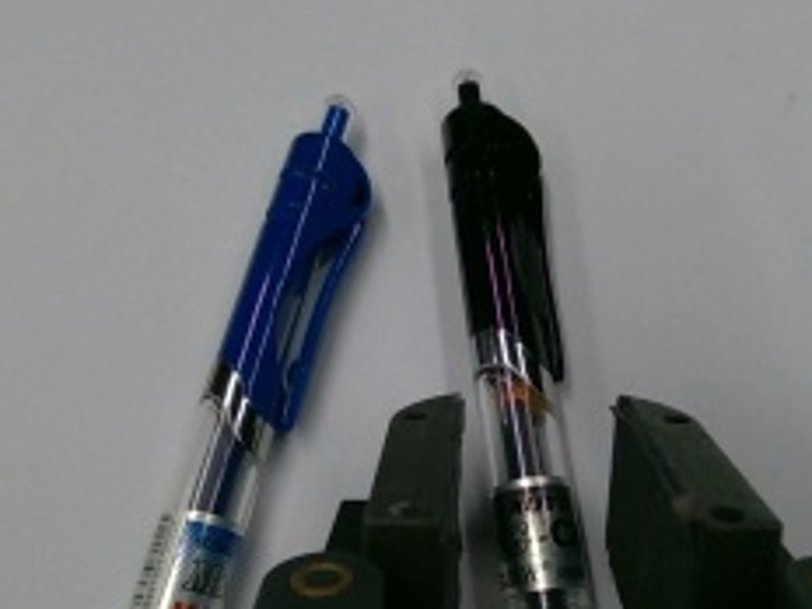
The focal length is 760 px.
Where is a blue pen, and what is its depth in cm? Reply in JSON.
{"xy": [320, 201], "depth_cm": 12.4}
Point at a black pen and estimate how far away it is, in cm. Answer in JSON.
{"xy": [491, 145], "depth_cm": 12.8}
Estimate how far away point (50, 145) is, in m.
0.138
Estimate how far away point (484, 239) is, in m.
0.122
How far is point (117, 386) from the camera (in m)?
0.121
